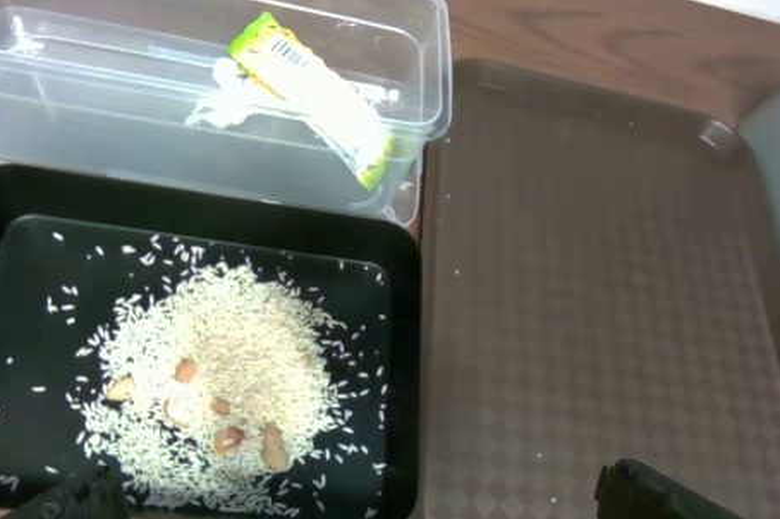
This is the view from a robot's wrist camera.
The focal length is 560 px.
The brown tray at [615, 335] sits 36 centimeters from the gripper's fingertips.
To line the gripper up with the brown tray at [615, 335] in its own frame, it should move 18 centimeters to the right and 13 centimeters down.
